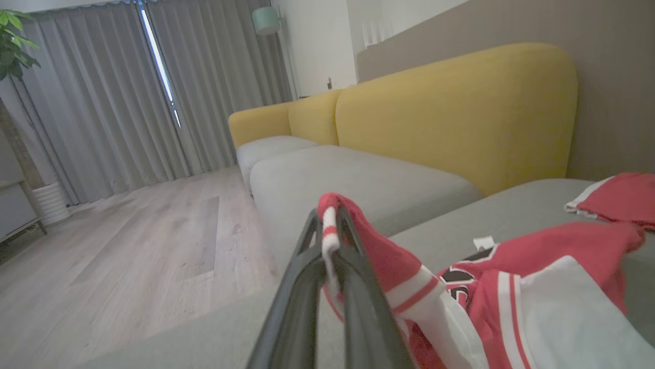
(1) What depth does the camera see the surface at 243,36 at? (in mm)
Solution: 3042 mm or so.
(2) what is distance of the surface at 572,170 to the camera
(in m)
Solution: Around 0.743 m.
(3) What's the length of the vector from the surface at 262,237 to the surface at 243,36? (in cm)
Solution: 287.6 cm or so.
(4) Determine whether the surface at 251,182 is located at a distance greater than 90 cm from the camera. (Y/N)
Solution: Y
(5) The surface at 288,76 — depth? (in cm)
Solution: Its depth is about 328.3 cm.
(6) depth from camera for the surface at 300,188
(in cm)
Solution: Around 79.9 cm.
